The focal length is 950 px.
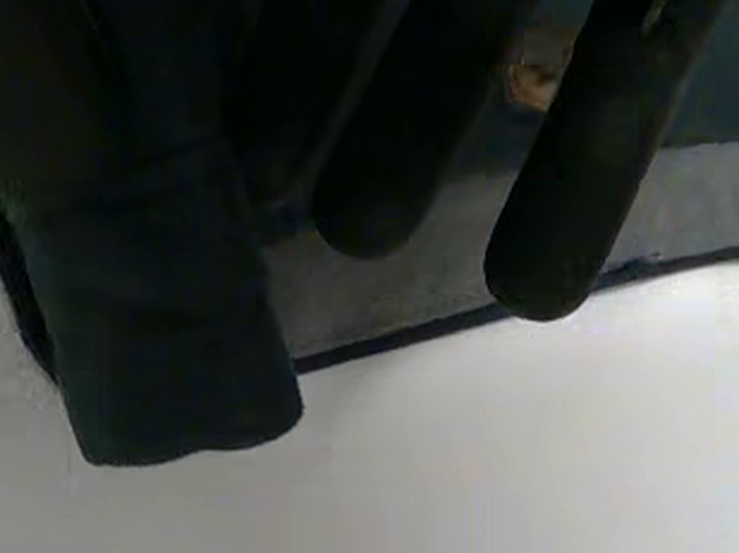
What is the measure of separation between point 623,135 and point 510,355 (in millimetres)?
90

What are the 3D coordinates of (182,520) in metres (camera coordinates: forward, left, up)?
(0.170, 0.034, -0.045)

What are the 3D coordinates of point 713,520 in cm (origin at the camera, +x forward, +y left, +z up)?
(21.9, -7.6, -5.4)

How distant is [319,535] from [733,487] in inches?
3.97

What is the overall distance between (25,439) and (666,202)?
0.16m

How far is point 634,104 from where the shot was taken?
0.401ft

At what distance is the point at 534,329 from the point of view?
0.21 metres

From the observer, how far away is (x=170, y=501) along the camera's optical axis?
0.557ft

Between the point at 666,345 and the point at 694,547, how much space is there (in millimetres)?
44

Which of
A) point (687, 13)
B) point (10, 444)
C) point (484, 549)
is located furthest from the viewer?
point (484, 549)

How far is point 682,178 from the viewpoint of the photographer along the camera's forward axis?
0.777 ft

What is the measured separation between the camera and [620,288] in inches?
8.79

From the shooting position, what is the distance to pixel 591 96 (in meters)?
0.12

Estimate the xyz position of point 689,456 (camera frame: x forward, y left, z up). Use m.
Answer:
(0.220, -0.071, -0.040)

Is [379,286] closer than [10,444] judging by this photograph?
No

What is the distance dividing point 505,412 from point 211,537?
0.223 ft

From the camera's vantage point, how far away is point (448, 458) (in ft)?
0.64

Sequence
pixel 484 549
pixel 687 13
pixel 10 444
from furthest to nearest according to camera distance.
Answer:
pixel 484 549 → pixel 10 444 → pixel 687 13

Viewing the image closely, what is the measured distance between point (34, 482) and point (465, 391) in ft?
0.29

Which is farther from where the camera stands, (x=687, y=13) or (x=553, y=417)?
(x=553, y=417)

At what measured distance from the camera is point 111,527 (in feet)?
0.54

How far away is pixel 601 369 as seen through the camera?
21.5cm
